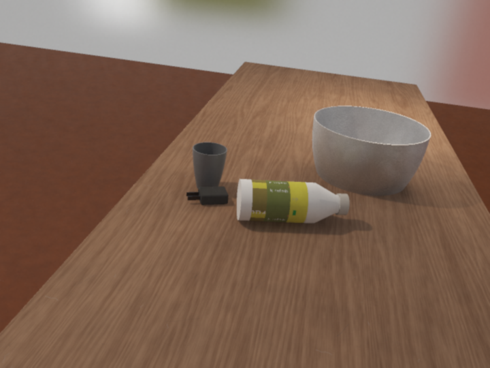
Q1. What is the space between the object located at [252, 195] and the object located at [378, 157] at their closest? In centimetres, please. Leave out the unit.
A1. 8.1

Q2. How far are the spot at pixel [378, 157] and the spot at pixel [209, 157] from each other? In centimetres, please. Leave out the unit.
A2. 25.6

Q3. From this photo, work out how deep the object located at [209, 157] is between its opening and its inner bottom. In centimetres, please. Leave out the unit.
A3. 5.6

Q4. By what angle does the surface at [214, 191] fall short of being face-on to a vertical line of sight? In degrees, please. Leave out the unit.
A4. 1

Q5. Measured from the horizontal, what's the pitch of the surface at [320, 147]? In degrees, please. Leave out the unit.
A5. 82

